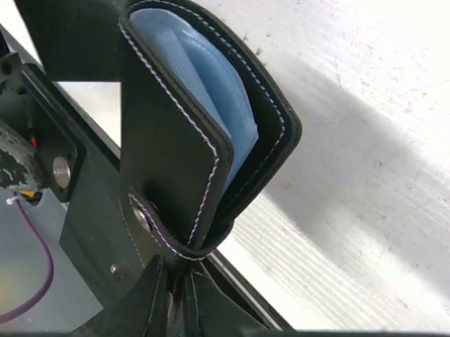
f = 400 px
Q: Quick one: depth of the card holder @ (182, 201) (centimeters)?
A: 11.6 cm
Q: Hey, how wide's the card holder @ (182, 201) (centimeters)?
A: 5.7 cm
